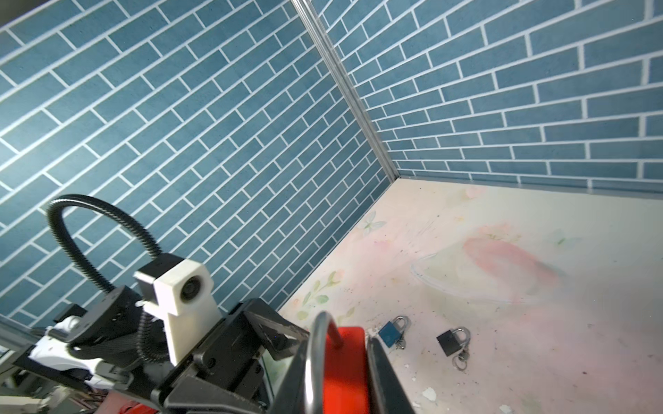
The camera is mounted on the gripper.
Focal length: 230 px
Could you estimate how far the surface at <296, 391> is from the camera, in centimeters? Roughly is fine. approximately 7 cm
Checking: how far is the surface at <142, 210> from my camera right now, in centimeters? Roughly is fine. approximately 60 cm
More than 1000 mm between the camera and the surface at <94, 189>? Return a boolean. false
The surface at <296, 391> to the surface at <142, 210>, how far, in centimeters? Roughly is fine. approximately 71 cm
